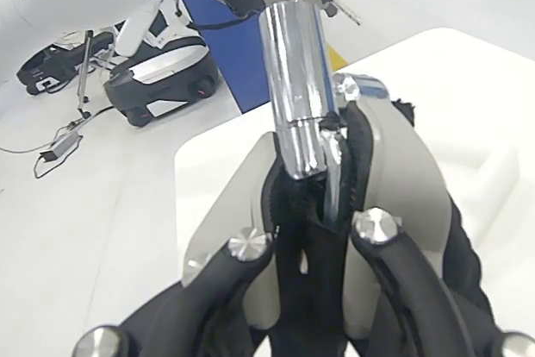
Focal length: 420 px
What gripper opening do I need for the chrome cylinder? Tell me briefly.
Best guess: 1.7cm.
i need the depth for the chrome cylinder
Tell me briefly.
Close to 11.2cm.
